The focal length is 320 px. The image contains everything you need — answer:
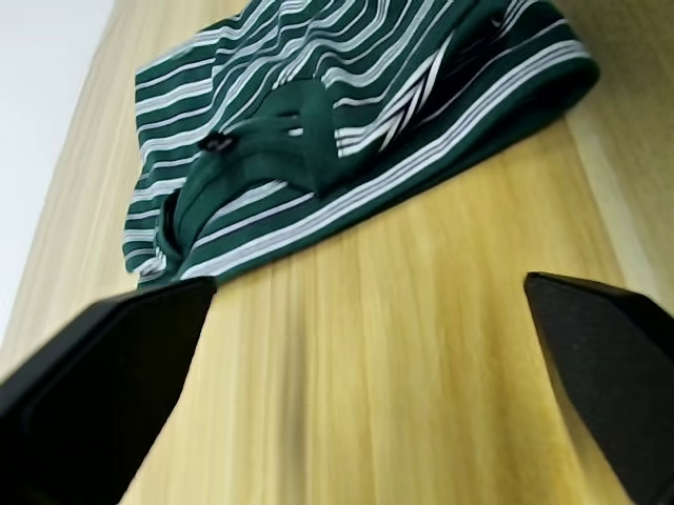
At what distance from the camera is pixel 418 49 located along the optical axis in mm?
148

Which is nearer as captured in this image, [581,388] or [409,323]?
[581,388]

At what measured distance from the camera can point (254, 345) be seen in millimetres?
175

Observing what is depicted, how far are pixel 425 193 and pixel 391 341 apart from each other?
0.070 metres

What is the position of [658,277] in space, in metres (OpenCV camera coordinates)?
(0.098, 0.002, 0.099)

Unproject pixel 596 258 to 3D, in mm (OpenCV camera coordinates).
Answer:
(86, -4, 109)

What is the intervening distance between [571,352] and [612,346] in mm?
15

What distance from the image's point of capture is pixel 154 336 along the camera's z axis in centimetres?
6.6

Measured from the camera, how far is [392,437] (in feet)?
0.405

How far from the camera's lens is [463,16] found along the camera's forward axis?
0.442ft

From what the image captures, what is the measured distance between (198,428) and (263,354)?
58 millimetres

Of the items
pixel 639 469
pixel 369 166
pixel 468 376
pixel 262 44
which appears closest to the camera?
pixel 639 469

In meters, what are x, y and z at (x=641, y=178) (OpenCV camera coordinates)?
(0.103, -0.032, 0.109)

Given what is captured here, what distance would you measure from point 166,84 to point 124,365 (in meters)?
0.316

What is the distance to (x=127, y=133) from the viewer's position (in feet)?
1.164

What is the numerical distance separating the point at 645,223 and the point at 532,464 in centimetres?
8.7

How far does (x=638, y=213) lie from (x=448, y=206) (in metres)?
0.064

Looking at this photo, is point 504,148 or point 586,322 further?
point 504,148

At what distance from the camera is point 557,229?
0.117m

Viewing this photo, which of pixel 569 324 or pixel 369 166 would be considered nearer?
pixel 569 324

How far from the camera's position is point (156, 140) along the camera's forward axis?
10.71 inches

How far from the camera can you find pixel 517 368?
0.360 ft

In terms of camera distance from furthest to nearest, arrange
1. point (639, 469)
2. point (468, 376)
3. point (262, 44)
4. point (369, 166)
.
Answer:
point (262, 44) > point (369, 166) > point (468, 376) > point (639, 469)
